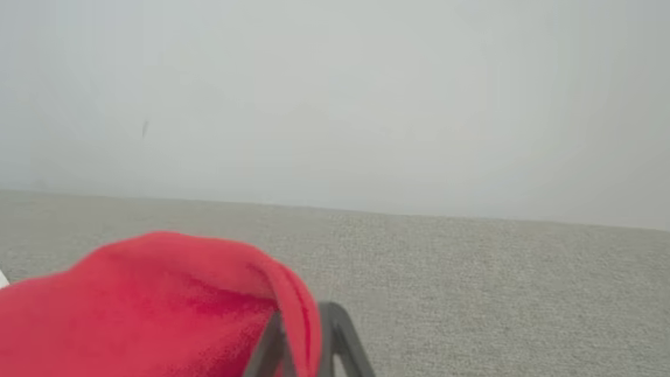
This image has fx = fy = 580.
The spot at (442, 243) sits 37 cm from the camera.
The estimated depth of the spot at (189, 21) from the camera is 51 cm.
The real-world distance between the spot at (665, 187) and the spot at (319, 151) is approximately 32 cm.
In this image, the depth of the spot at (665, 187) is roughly 54 cm.
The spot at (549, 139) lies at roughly 53 cm from the camera.
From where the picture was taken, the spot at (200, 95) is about 54 cm away.
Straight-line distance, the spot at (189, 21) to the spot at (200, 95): 6 cm.
